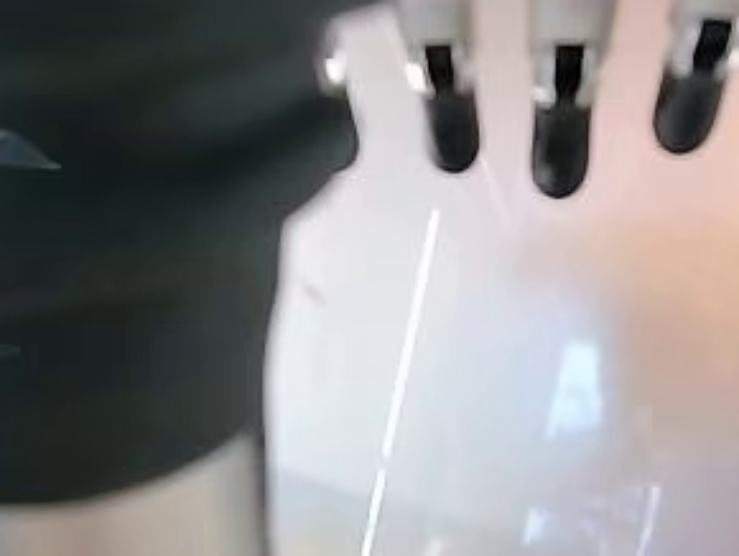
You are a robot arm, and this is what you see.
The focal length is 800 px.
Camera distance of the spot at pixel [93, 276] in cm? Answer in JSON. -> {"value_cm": 6.7}
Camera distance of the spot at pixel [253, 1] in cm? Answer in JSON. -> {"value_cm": 6.3}
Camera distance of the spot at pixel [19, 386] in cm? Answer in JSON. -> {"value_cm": 7.2}
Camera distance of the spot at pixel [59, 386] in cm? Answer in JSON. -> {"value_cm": 7.2}
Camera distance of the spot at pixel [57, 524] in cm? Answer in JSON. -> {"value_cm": 7.8}
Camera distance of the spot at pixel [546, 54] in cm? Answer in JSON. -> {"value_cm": 17.3}
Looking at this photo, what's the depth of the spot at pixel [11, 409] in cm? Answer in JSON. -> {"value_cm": 7.2}
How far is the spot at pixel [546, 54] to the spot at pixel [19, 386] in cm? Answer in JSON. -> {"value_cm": 13.4}
